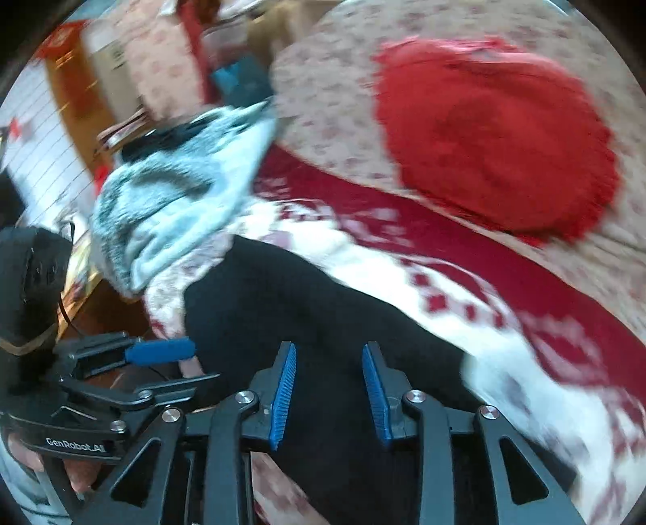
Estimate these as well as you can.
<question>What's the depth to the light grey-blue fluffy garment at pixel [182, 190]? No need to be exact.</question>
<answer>It's roughly 0.39 m from the lens.</answer>
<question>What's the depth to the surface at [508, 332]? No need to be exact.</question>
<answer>It's roughly 0.17 m from the lens.</answer>
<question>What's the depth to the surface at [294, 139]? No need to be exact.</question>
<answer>It's roughly 0.54 m from the lens.</answer>
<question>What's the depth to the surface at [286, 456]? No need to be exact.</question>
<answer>It's roughly 0.14 m from the lens.</answer>
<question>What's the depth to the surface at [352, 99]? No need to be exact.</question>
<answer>It's roughly 0.47 m from the lens.</answer>
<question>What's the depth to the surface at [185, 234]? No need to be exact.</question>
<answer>It's roughly 0.40 m from the lens.</answer>
